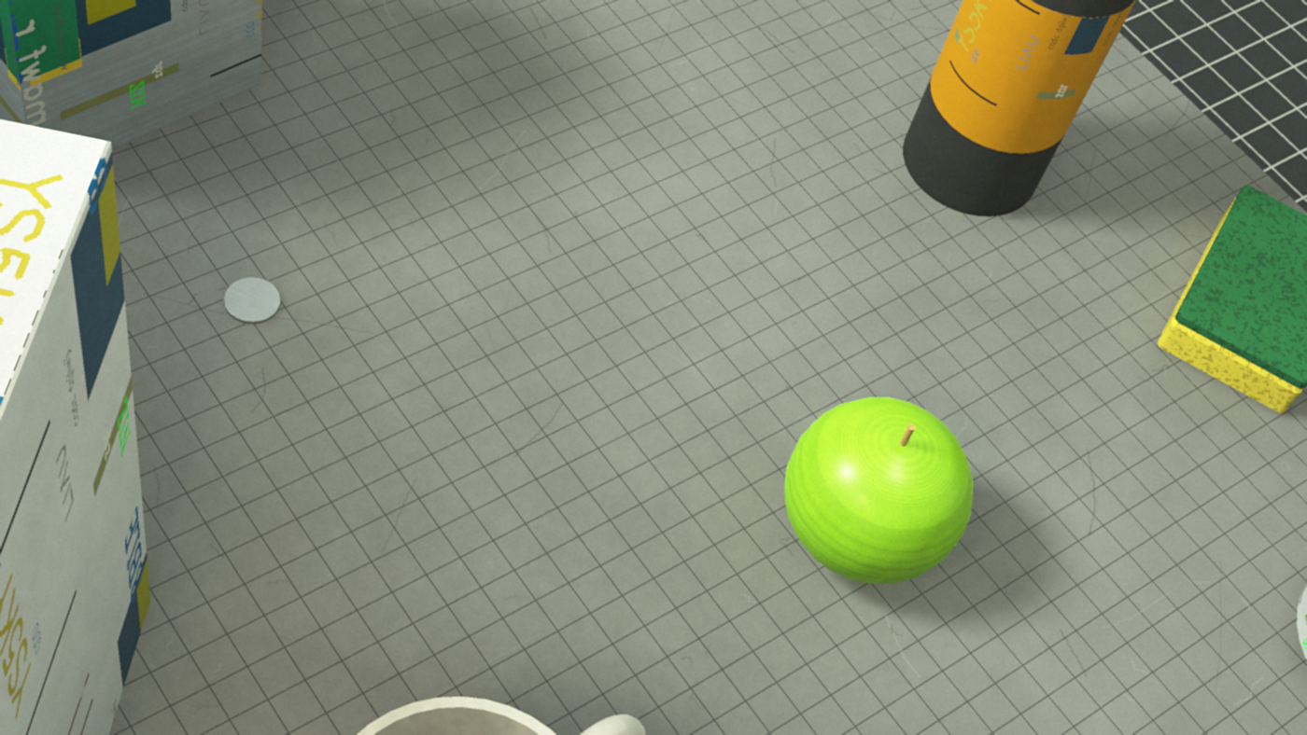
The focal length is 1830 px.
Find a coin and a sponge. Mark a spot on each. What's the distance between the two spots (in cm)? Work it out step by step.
Coin: pixel (252, 300), depth ≈ 67.5 cm
Sponge: pixel (1248, 302), depth ≈ 73.5 cm
Offset in the image plane ≈ 38.7 cm
Depth offset = 73.5 - 67.5 = 6.0 cm
Straight-line distance = √(offset in the image plane² + depth offset²) = √(38.7² + 6.0²) = 39.2 cm
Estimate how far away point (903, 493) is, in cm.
61.0
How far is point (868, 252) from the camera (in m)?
0.746
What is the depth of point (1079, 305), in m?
0.750
